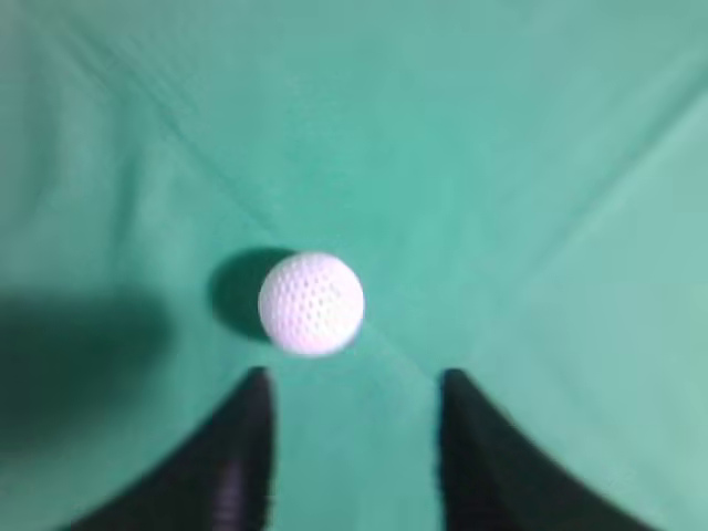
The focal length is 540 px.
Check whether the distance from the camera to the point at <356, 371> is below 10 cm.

no

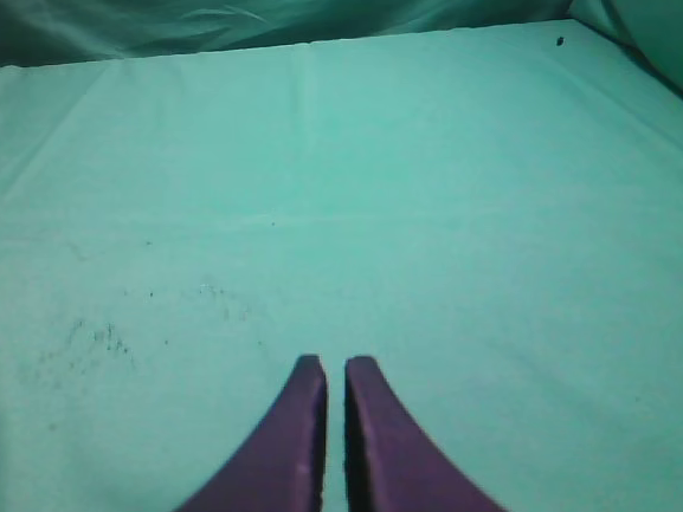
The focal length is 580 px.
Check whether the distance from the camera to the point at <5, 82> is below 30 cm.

no

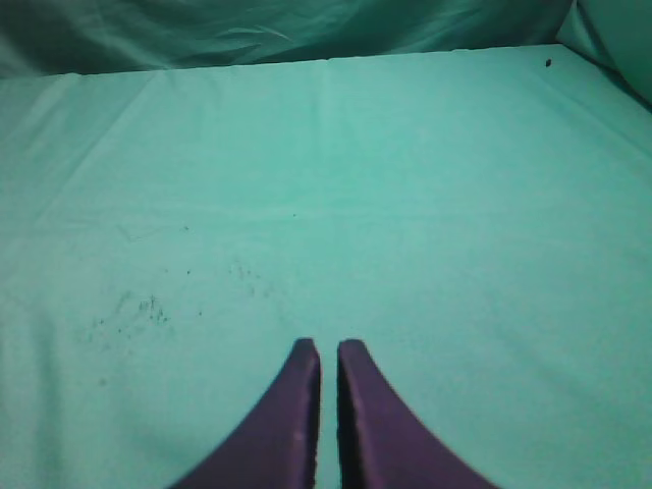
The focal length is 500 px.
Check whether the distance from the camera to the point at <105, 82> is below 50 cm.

no

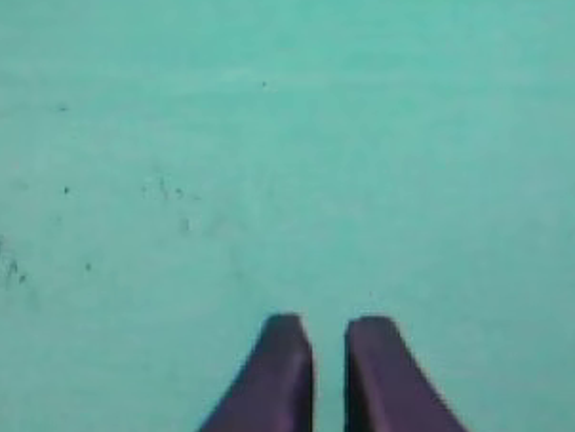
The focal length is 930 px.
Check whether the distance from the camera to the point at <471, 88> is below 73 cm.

yes

